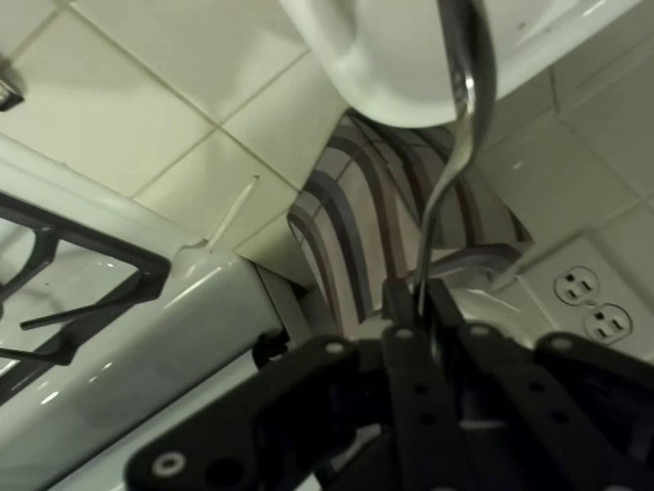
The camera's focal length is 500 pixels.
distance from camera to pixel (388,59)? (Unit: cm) 20.8
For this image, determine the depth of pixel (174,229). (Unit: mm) 406
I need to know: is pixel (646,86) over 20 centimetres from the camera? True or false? True
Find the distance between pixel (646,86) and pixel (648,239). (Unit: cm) 14.4
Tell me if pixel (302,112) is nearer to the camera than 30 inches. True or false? True
